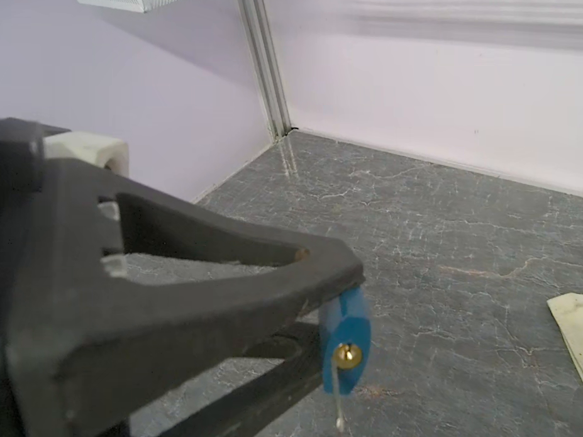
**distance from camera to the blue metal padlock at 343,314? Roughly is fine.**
4 inches

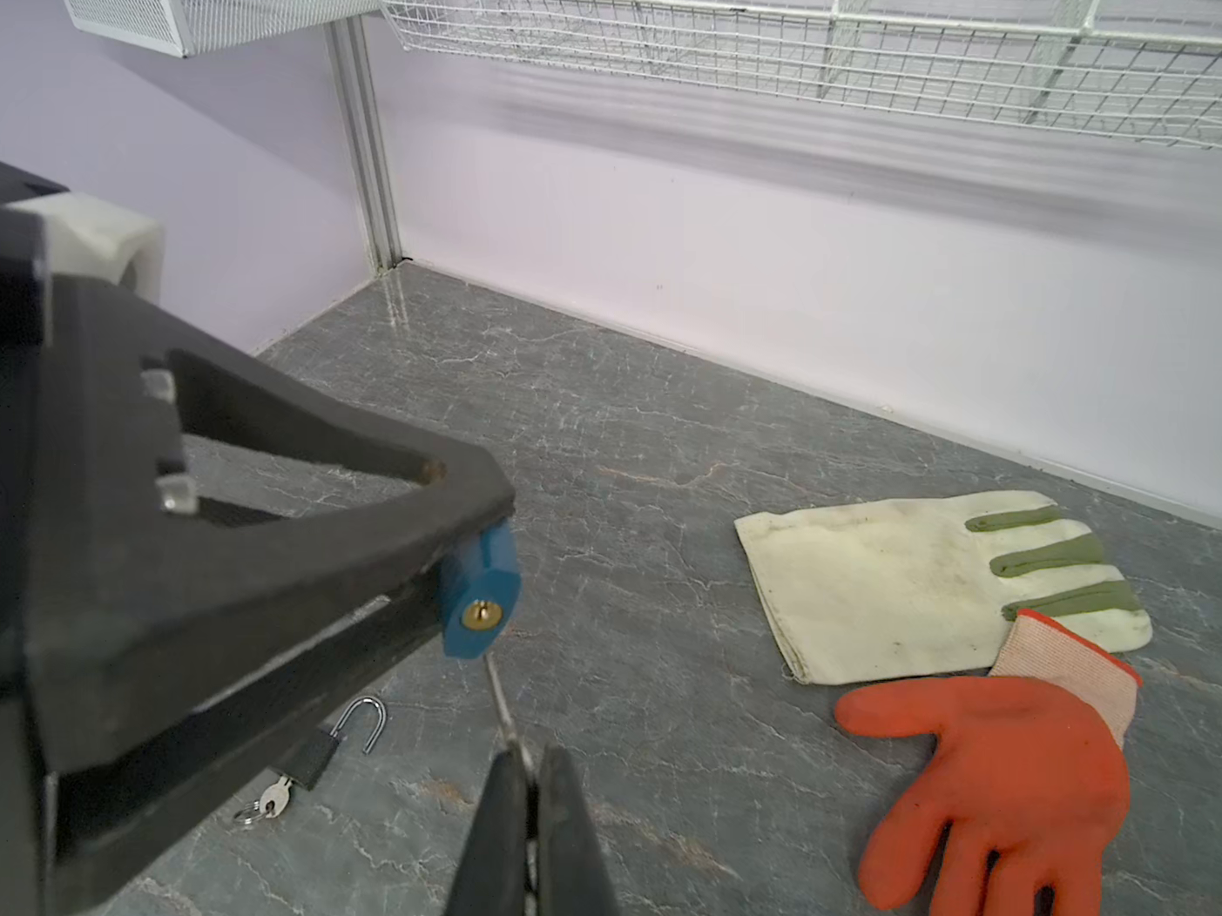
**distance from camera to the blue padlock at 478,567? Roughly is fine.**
4 inches

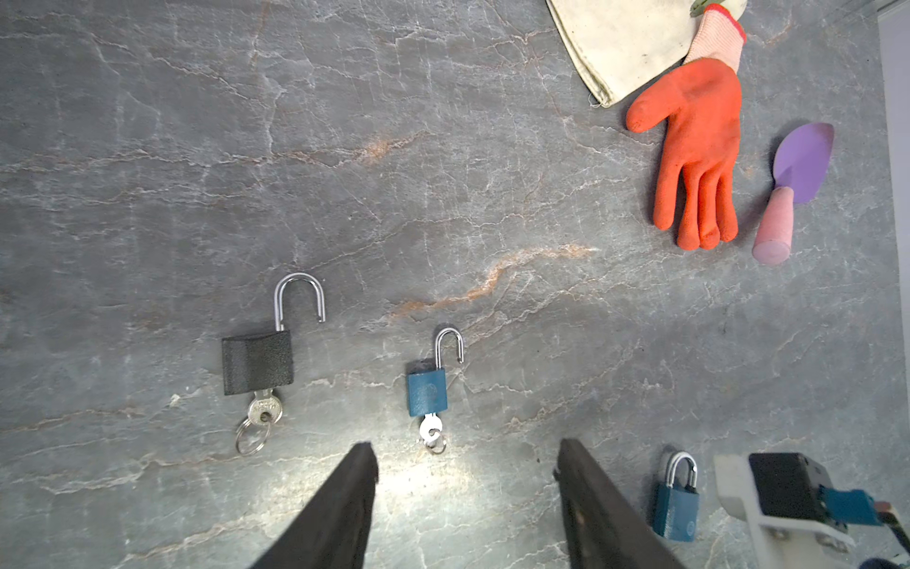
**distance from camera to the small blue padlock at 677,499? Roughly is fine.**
10 inches

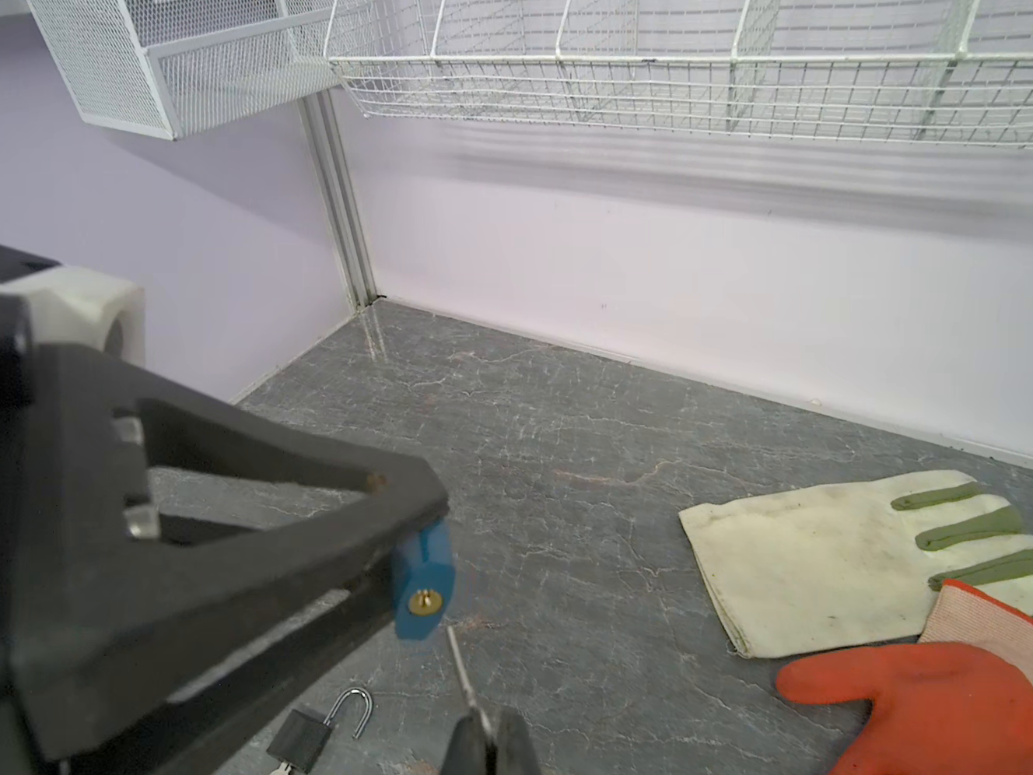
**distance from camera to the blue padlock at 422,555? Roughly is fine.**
5 inches

